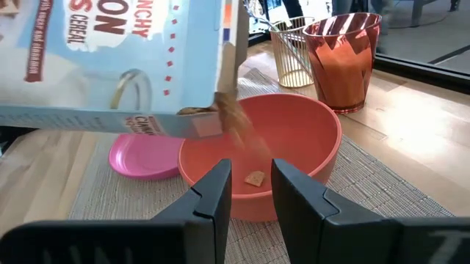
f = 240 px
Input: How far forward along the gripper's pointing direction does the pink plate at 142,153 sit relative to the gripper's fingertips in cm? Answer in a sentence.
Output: The forward offset of the pink plate from the gripper's fingertips along the tool axis is 24.8 centimetres.
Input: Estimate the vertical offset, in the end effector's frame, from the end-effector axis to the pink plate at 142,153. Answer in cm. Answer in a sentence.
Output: For the arm to point straight at the pink plate at 142,153, its up/down shift in the gripper frame is 10.9 centimetres down.
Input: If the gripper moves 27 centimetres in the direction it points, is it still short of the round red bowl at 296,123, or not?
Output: No.
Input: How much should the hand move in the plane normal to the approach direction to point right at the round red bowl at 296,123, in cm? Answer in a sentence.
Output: To line the gripper up with the round red bowl at 296,123 in its own frame, it should move 5.8 centimetres to the right and 2.9 centimetres down.
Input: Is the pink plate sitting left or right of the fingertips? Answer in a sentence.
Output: The pink plate lies to the gripper's left.
